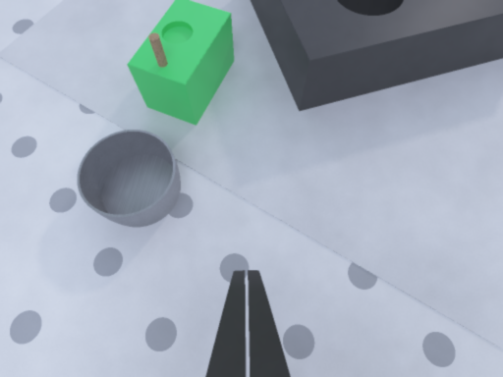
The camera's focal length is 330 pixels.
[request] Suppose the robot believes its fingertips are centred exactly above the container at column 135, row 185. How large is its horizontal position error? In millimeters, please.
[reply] 93 millimeters
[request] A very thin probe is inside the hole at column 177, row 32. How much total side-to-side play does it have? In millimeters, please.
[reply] 20 millimeters
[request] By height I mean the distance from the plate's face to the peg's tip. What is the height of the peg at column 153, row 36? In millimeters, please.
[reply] 20 millimeters
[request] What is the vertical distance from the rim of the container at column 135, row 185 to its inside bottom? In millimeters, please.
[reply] 25 millimeters
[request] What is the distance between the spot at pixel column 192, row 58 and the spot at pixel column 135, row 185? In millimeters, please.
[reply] 88 millimeters
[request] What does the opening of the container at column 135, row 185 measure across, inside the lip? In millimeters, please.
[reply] 53 millimeters
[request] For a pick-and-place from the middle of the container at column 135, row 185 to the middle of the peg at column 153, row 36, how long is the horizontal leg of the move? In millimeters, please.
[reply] 67 millimeters
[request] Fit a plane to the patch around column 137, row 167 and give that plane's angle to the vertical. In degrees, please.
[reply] 90°
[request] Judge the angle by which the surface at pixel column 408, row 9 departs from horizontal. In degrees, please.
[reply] 1°
